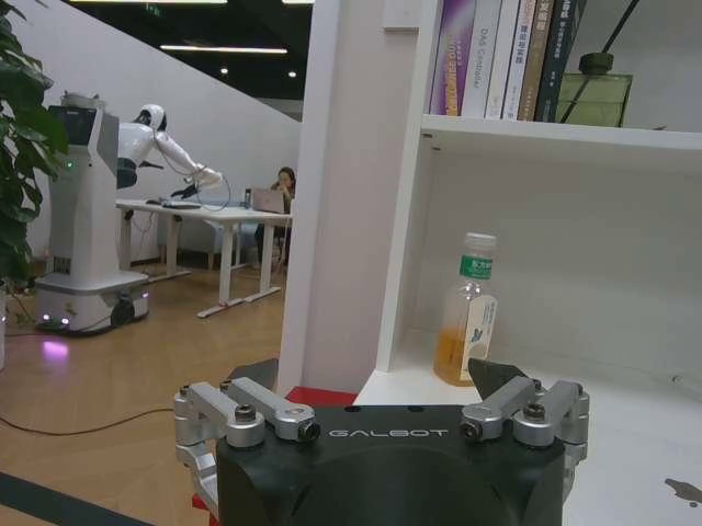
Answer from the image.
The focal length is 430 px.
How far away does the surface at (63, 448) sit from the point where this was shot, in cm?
151.0 cm

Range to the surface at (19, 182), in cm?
193.7 cm

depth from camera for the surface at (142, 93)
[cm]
416.7 cm

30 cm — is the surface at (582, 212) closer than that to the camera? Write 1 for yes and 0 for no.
0

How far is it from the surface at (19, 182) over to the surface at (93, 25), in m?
2.451 m

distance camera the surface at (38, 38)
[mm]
3197 mm

